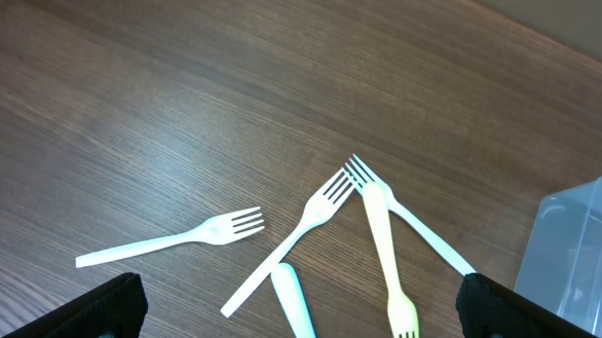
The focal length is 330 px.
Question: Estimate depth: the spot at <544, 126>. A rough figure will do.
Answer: Roughly 38 centimetres.

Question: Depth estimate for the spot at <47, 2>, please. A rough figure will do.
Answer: Roughly 37 centimetres from the viewpoint.

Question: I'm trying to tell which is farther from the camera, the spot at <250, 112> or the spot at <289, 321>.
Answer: The spot at <250, 112> is farther.

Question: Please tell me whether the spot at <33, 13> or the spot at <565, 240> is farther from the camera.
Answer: The spot at <33, 13> is farther.

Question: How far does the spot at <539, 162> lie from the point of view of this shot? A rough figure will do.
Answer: It's about 36 centimetres away.

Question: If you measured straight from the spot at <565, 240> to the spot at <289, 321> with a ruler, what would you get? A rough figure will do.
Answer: Around 26 centimetres, point to point.

